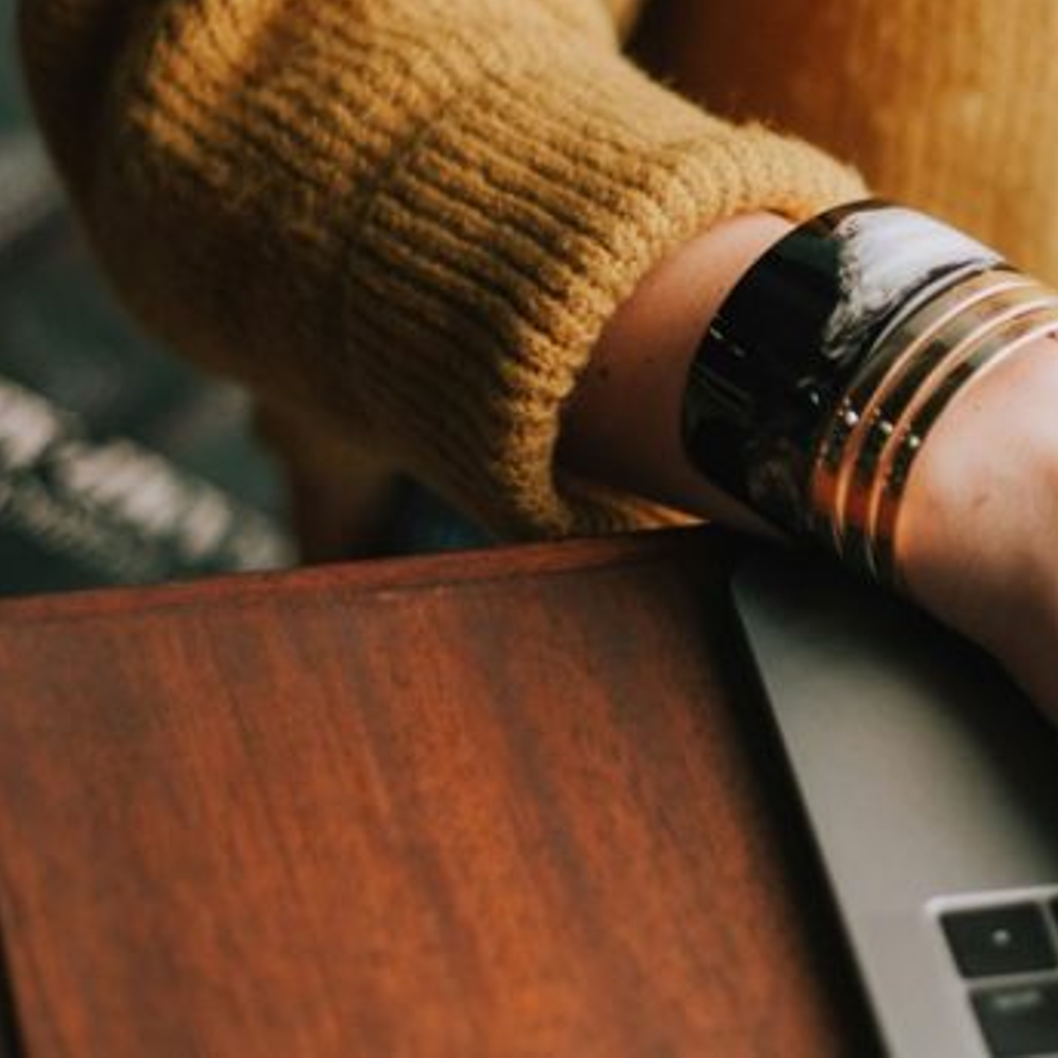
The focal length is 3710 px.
Q: Give me a length estimate for the gold bangle bracelet at 930,392.
A: 6.2cm
Q: Tell me how far into the scene the gold bangle bracelet at 930,392 sits, measured from the camera.
A: 71.3cm
